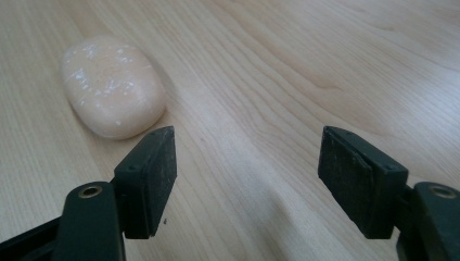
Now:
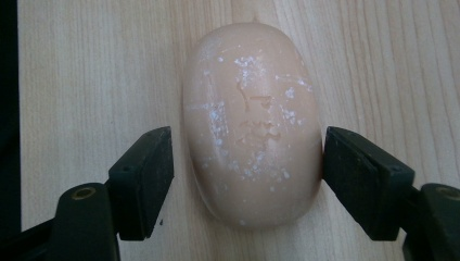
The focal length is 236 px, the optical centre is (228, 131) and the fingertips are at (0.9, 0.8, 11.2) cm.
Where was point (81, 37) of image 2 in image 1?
out of view
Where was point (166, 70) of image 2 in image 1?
[53, 87]
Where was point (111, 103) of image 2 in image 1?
[15, 120]
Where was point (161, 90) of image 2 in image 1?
[52, 99]
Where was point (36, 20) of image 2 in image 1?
out of view
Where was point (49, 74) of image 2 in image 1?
out of view
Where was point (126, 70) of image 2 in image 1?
[23, 98]
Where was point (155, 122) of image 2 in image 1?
[53, 116]
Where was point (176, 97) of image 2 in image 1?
[64, 98]
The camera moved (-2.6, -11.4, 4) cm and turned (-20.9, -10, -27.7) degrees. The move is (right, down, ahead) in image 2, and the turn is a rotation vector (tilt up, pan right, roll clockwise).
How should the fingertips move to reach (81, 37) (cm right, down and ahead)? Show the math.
Match in image 1: out of view, so can't triangulate
Depth ~ 12.5 cm
Right of the camera = (x - centre x) * depth / focal length = (81 - 228) * 12.5 / 236 = -7.8 cm
Down from the camera = (y - centre y) * depth / focal length = (37 - 131) * 12.5 / 236 = -5.0 cm
From the fingertips = (right, down, depth) - fingertips = (-7.8, -5.0, 12.5) - (0.9, 0.8, 11.2) = (-8.7, -5.8, 1.3) cm
If I closed now, would that point be between the fingertips? no
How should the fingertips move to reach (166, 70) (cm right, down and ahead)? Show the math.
Match in image 1: (53, 87)
Lens distortion: small
Without the rotation = (53, 87) rotated by (20.9, 10, 27.7) degrees = (145, -80)
Shift in y = -80 - 70 = -150 px
Pixels from centre = -80 - 131 = -211 px
Depth = (focal length * move down - pixels from centre * move ahead) / shift = (236 * (-11.4) - (-211) * 4) / (-150) = (-2690.4 - (-844)) / (-150) = -1846.4 / (-150) = 12.3 cm
Right of the camera = (x - centre x) * depth / focal length = (166 - 228) * 12.3 / 236 = -3.2 cm
Down from the camera = (y - centre y) * depth / focal length = (70 - 131) * 12.3 / 236 = -3.2 cm
From the fingertips = (right, down, depth) - fingertips = (-3.2, -3.2, 12.3) - (0.9, 0.8, 11.2) = (-4.1, -4.0, 1.1) cm
If I closed now, would that point be between the fingertips? no
